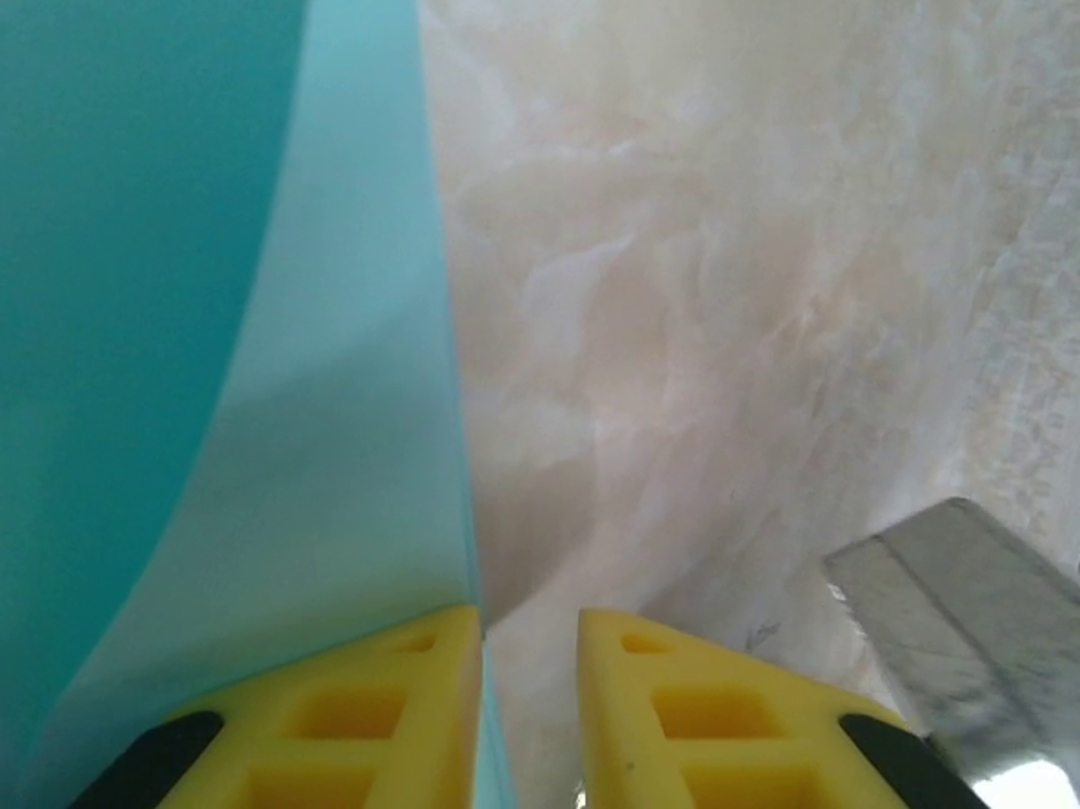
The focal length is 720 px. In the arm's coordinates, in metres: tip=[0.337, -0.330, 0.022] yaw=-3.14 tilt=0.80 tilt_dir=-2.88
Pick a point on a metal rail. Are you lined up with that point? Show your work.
Metal rail: at (971, 628)
Spot straight below the gripper: (493, 617)
Error right in the picture ≈ 0.025 m
Error up in the picture ≈ 0.011 m
Picture right, in the arm's axes = (cos(yaw), sin(yaw)) = (cos(-3.14), sin(-3.14)) = (-1.000, -0.002)
Picture up, in the arm's axes = (-sin(yaw), cos(yaw)) = (0.002, -1.000)
Move = error right × picture right + error up × picture up = 0.025 × (-1.000, -0.002) + 0.011 × (0.002, -1.000) = (-0.025, -0.011) m
New position = tip + move = (0.337, -0.330) + (-0.025, -0.011) = (0.312, -0.341) m
Distance to move = √((-0.025)² + (-0.011)²) = 0.027 m
Lined up (within 0.02 m)? 0.027 ≥ 0.02, so no
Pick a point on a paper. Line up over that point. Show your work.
Paper: at (171, 300)
Spot straight below the gripper: (493, 617)
Error right in the picture ≈ -0.037 m
Error up in the picture ≈ 0.048 m
Picture right, in the arm's axes = (cos(yaw), sin(yaw)) = (cos(-3.14), sin(-3.14)) = (-1.000, -0.002)
Picture up, in the arm's axes = (-sin(yaw), cos(yaw)) = (0.002, -1.000)
Move = error right × picture right + error up × picture up = -0.037 × (-1.000, -0.002) + 0.048 × (0.002, -1.000) = (0.037, -0.048) m
New position = tip + move = (0.337, -0.330) + (0.037, -0.048) = (0.374, -0.378) m
Distance to move = √(0.037² + (-0.048)²) = 0.061 m
Lined up before the move (within 0.02 m)? 0.061 ≥ 0.02, so no
